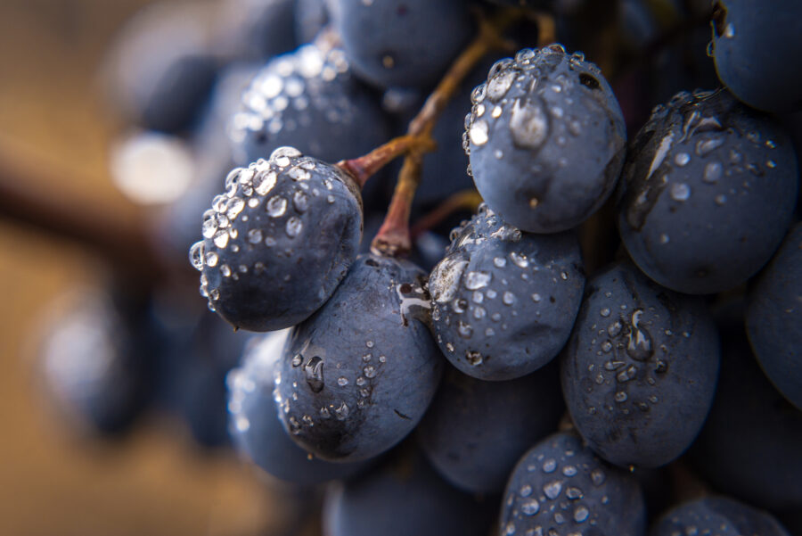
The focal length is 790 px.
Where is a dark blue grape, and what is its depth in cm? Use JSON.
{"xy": [361, 364], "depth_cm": 7.0}
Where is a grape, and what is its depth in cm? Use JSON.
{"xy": [639, 368], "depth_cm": 6.9}
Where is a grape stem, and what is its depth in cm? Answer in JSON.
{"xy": [424, 127], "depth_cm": 7.8}
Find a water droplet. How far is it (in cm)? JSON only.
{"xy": [639, 339], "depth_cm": 6.9}
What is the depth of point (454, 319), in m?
0.068
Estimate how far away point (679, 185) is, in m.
0.065
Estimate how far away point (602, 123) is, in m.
0.065
